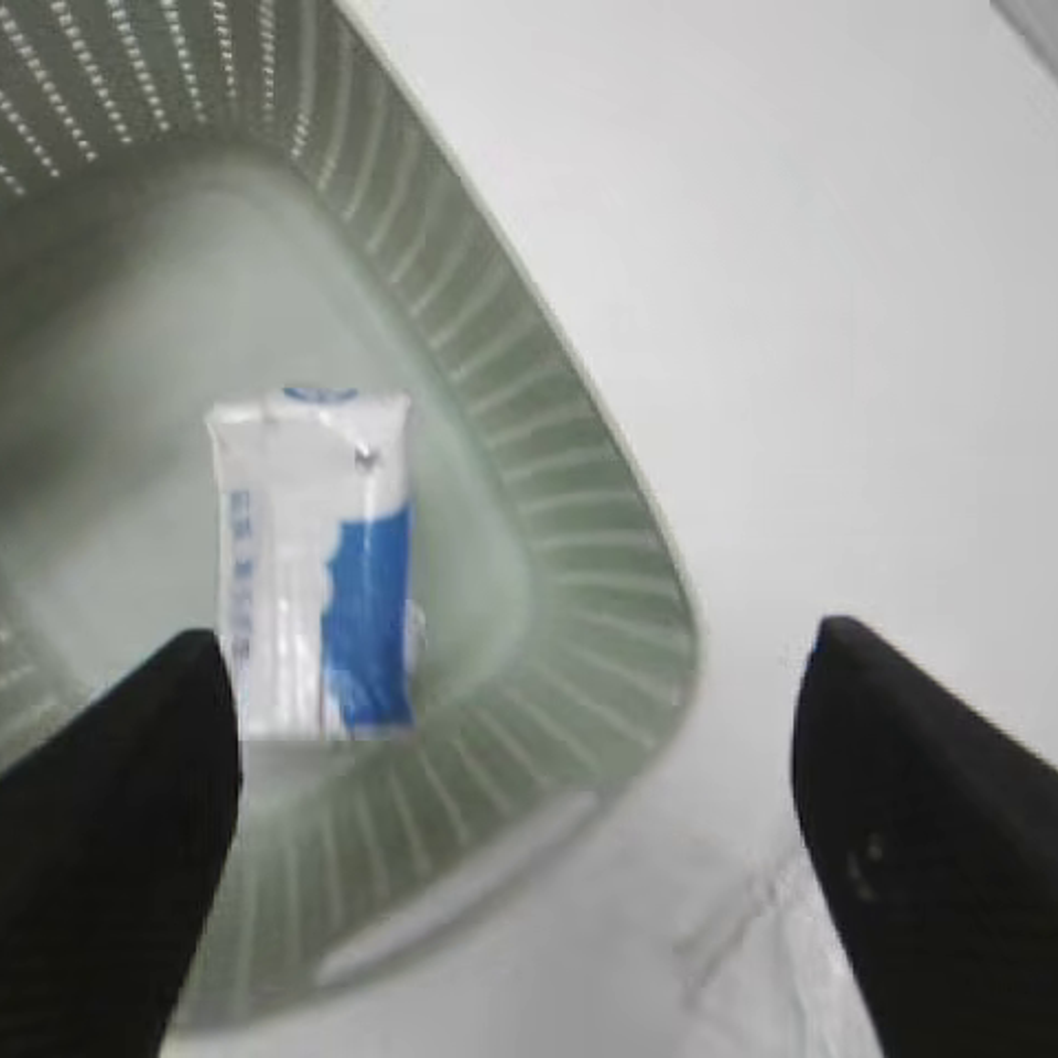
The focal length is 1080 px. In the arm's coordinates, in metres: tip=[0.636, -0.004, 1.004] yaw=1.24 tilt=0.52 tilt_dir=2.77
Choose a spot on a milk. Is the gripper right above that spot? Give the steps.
Milk: at (316, 560)
Where the gripper would land: (495, 632)
Offset right in the image ≈ -0.038 m
Offset up in the image ≈ 0.020 m
Image right, in the arm's axes = (cos(yaw), sin(yaw)) = (cos(1.24), sin(1.24)) = (0.325, 0.946)
Image up, in the arm's axes = (-sin(yaw), cos(yaw)) = (-0.946, 0.325)
Move = offset right * image right + offset up * image up = -0.038 * (0.325, 0.946) + 0.020 * (-0.946, 0.325) = (-0.031, -0.029) m
Goal = tip + move = (0.636, -0.004) + (-0.031, -0.029) = (0.605, -0.033) m
Distance to move = sqrt((-0.031)^2 + (-0.029)^2) = 0.042 m
Lined up (within 0.02 m)? 0.042 >= 0.02, so no
